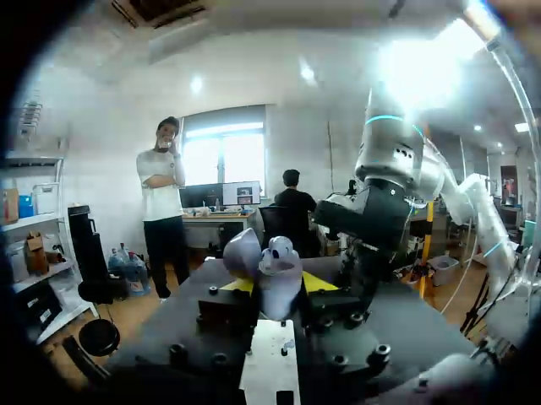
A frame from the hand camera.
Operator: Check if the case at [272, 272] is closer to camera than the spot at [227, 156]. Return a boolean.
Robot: True
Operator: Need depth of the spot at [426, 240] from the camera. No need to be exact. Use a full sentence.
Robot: Seen from the camera, the spot at [426, 240] lies at a depth of 72 centimeters.
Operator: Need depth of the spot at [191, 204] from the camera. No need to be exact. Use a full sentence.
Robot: The distance from the camera to the spot at [191, 204] is 257 centimeters.
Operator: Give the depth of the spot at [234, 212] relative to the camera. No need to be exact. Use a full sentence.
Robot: The spot at [234, 212] has a depth from the camera of 237 centimeters.
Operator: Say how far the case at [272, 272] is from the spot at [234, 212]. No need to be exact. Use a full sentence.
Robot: The distance from the case at [272, 272] to the spot at [234, 212] is 236 centimeters.
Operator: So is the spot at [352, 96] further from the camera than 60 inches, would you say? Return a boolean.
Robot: True
